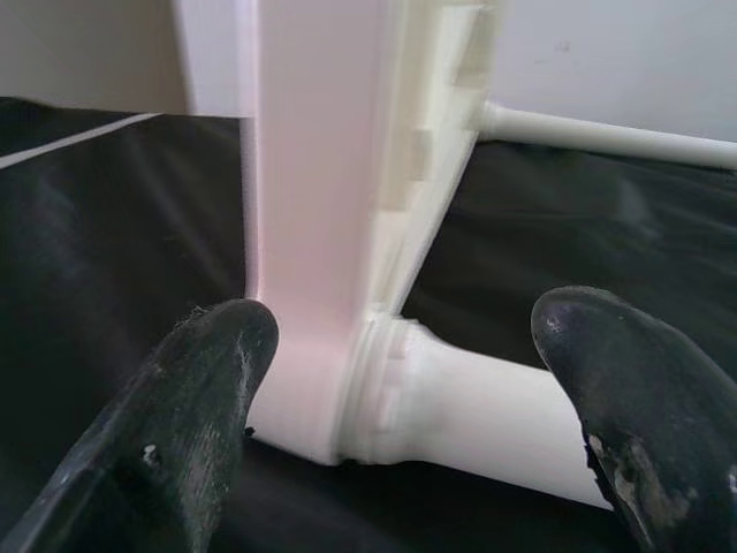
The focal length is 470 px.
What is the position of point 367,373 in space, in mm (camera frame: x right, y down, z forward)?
(0, 32, 138)

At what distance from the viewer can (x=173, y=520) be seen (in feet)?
0.20

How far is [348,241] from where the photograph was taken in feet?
0.43

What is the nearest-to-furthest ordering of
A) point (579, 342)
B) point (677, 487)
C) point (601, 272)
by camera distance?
1. point (677, 487)
2. point (579, 342)
3. point (601, 272)

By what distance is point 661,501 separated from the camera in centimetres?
6.3

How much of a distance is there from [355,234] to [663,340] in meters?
0.08

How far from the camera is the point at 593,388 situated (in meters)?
0.08

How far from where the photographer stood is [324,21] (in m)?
0.11

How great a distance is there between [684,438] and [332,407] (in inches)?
3.74

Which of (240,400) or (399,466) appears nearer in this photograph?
(240,400)

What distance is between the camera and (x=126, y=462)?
5.7 centimetres

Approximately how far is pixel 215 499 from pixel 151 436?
16mm

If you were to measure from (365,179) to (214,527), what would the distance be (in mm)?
85

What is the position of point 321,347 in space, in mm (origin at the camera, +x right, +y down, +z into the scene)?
(-14, 25, 141)

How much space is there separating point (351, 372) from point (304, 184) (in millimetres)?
56

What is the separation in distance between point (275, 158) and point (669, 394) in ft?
0.34

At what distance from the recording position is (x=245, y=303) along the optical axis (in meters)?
0.09

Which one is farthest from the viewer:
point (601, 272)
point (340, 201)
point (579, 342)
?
point (601, 272)

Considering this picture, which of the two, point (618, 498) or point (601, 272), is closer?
point (618, 498)

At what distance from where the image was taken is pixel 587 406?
0.08 meters

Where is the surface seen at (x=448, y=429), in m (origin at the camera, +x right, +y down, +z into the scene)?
(0.025, 0.050, 0.141)

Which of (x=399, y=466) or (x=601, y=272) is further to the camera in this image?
(x=601, y=272)

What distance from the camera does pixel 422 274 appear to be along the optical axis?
0.27m
